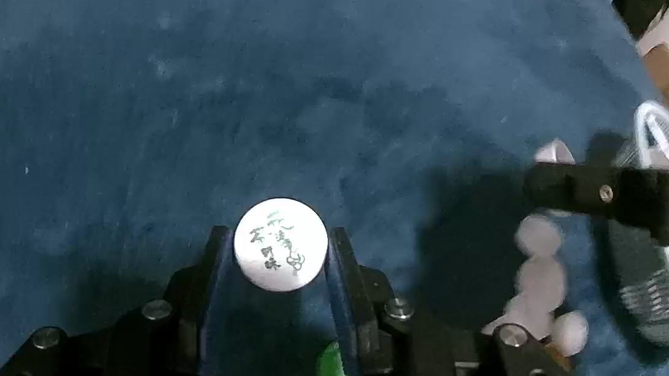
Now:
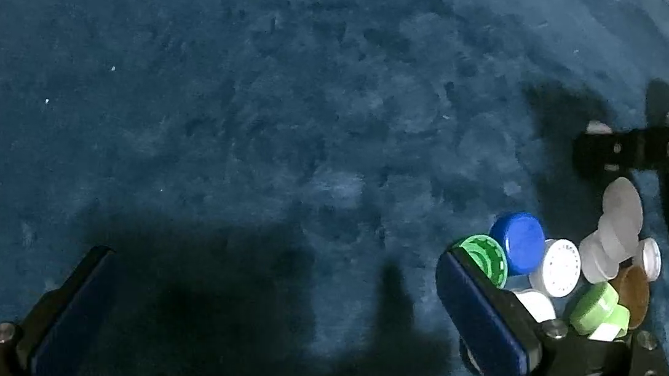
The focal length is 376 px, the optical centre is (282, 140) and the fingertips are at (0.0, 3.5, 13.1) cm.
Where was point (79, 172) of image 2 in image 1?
[0, 264]
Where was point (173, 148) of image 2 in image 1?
[75, 249]
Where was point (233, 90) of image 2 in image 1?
[126, 195]
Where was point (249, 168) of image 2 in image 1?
[139, 270]
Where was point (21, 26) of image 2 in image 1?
out of view
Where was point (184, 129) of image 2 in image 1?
[84, 231]
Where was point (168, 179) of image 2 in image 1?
[71, 277]
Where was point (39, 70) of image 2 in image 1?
out of view
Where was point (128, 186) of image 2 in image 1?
[39, 281]
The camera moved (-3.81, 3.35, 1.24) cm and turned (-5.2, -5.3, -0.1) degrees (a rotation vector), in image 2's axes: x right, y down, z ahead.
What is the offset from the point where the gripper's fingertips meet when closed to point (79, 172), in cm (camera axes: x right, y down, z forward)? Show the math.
Match in image 1: (0, 264)
Lens distortion: too large to triangulate
Depth ≈ 14.3 cm
Right of the camera ≈ -8.6 cm
Down from the camera ≈ 1.4 cm
From the fingertips = (right, down, depth) − fingertips = (-8.6, 1.4, 14.3) − (0.0, 3.5, 13.1) = (-8.6, -2.1, 1.2) cm
Would the fingertips close on that exact spot? no
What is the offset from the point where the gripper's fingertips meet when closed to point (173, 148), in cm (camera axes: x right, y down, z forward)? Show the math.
Match in image 1: (75, 249)
Lens distortion: too large to triangulate
Depth ≈ 15.4 cm
Right of the camera ≈ -4.6 cm
Down from the camera ≈ 0.4 cm
From the fingertips = (right, down, depth) − fingertips = (-4.6, 0.4, 15.4) − (0.0, 3.5, 13.1) = (-4.6, -3.1, 2.3) cm
Would the fingertips close on that exact spot? no
